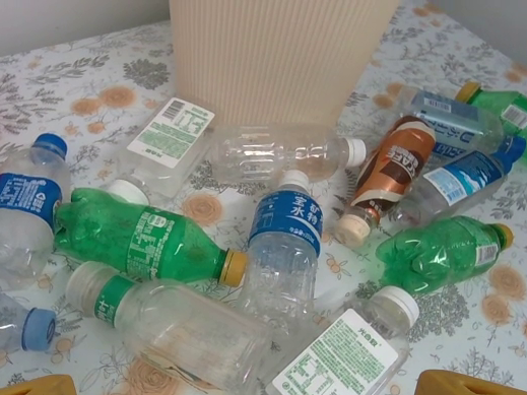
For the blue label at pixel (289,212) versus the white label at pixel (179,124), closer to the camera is the blue label.
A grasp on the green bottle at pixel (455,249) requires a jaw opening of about 59 mm.
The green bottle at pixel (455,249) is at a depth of 350 mm.
